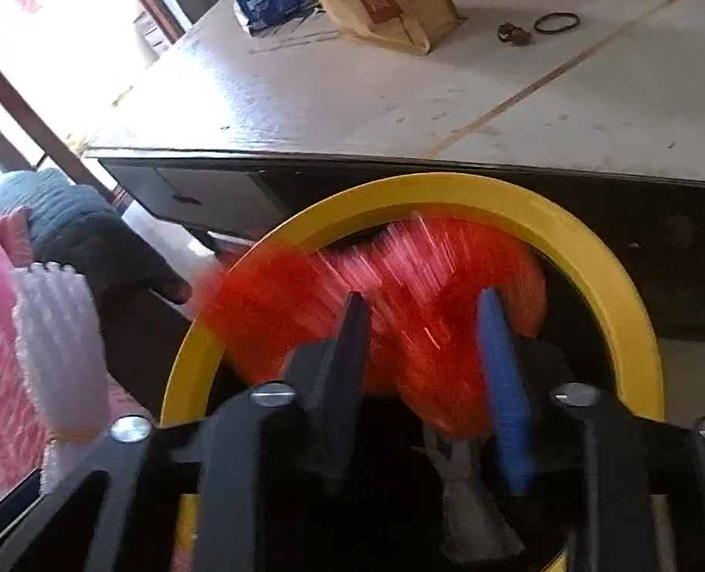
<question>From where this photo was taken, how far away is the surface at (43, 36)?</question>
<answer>about 1.805 m</answer>
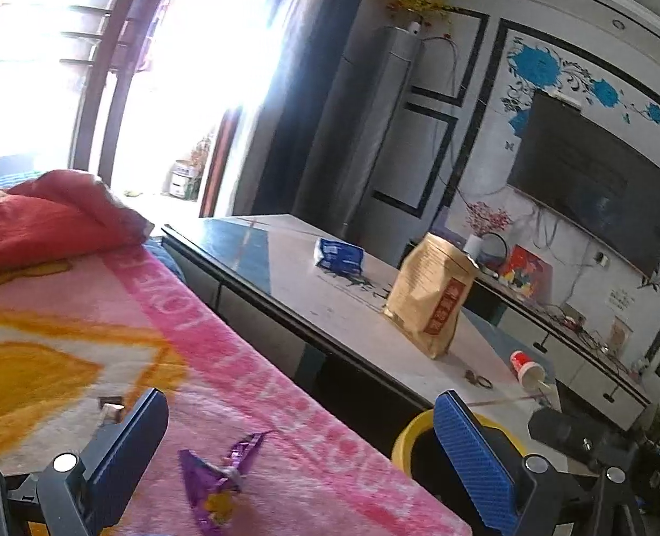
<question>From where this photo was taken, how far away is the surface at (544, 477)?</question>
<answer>about 0.055 m</answer>
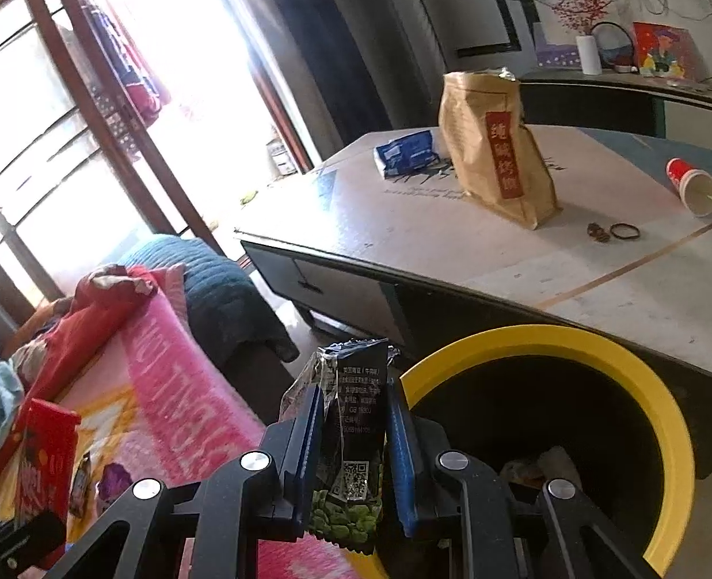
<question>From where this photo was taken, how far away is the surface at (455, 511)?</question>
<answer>about 0.065 m</answer>
